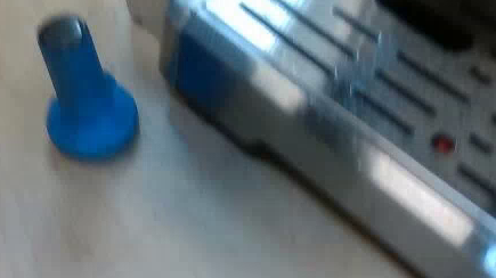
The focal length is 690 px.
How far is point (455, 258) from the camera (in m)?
0.298
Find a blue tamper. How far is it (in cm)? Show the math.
Position in the image: (94, 113)
Edges: (81, 18), (96, 159)
Apparent size = √((96 − 81)² + (159 − 18)²) = 142 px
Real size ≈ 7.5 cm
Distance = focal length × real size ÷ apparent size = 690 × 7.5 ÷ 142 = 36.4 cm
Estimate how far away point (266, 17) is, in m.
0.354
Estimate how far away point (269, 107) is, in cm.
33.9
